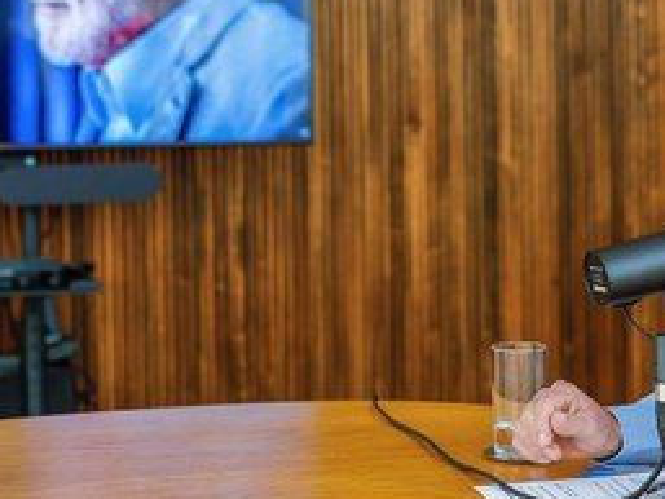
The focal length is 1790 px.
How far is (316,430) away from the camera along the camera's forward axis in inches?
96.0

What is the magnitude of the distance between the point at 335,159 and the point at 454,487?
109 inches

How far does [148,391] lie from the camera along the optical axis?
4.75 m

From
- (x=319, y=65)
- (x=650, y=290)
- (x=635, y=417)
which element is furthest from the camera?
(x=319, y=65)

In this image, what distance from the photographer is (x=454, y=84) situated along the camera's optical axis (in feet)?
16.0

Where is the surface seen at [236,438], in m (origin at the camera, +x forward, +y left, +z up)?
(2.39, 0.13, -0.25)

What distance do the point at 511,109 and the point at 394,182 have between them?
386 mm

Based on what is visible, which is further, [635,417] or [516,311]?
[516,311]

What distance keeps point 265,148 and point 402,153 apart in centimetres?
38

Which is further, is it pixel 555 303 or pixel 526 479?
pixel 555 303

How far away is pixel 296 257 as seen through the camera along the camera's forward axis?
15.8ft

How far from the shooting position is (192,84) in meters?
4.49

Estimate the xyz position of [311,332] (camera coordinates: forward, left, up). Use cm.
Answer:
(483, 6, -22)

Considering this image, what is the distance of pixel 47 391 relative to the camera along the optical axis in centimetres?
432

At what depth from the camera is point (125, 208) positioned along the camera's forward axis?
467cm

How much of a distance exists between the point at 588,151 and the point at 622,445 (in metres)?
2.82

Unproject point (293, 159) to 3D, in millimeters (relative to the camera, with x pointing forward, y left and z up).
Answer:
(4777, 104, 243)

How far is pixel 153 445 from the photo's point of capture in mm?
2339

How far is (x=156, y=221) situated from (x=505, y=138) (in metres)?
0.99

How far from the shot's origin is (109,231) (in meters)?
4.68

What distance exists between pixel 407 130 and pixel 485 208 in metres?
0.31

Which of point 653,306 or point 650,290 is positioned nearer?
point 650,290

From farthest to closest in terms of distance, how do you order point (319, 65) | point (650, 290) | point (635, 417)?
point (319, 65)
point (635, 417)
point (650, 290)
